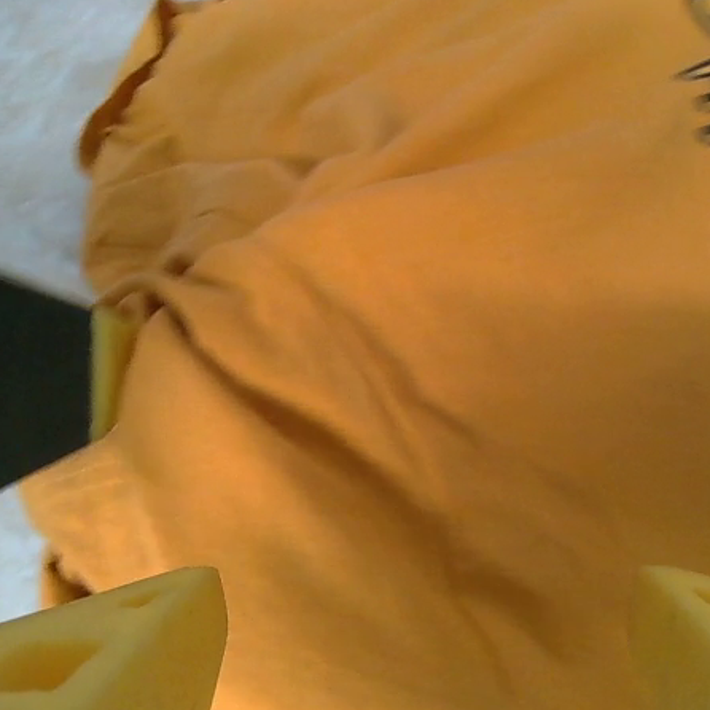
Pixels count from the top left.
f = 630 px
Operator: by how far is the t-shirt at (521, 282) above or below the gripper axis in the wrist cam image
Robot: Go 1.7 centimetres up.
Operator: how far sideways is the t-shirt at (521, 282) from the tool tip
Robot: 2.7 centimetres to the right to line up with the t-shirt at (521, 282).
Operator: find the forward offset of the t-shirt at (521, 282) from the fingertips along the approach axis
Robot: Still 9.7 centimetres.
